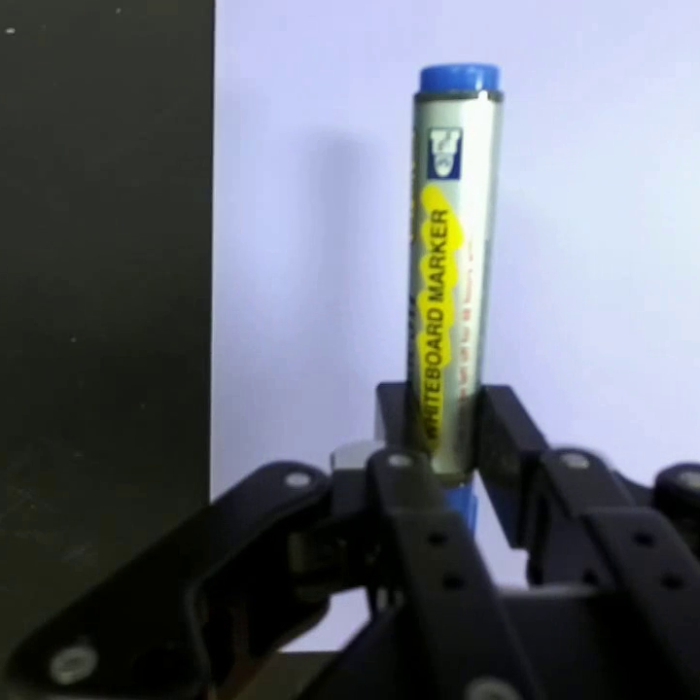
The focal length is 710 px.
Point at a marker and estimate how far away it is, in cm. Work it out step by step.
Position in the image: (458, 100)
Endpoints: (409, 287), (486, 291)
Size in pixels = √((486 - 409)² + (291 - 287)²) = 77 px
True size ≈ 1.6 cm
Distance from the camera = focal length × true size / size in pixels = 710 × 1.6 / 77 = 14.8 cm
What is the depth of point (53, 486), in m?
0.232
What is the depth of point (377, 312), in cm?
22.5
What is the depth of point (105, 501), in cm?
23.6
